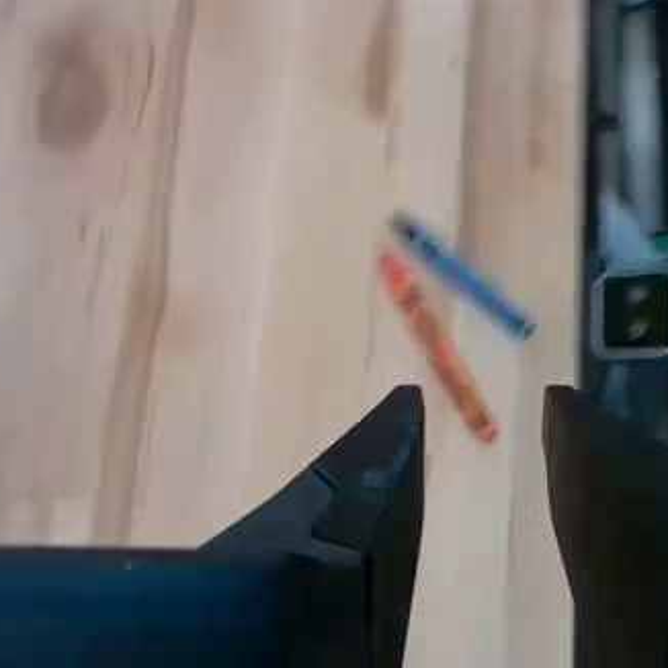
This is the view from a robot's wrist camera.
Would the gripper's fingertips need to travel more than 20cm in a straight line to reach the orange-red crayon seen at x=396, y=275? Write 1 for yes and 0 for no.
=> 0
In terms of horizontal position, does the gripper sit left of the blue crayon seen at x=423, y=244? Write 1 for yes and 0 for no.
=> 0
